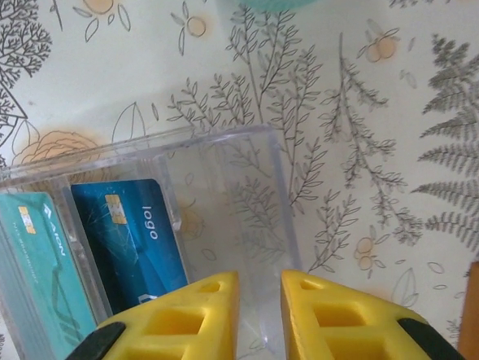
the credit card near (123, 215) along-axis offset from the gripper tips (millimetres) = 22
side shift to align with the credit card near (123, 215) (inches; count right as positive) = -1.8
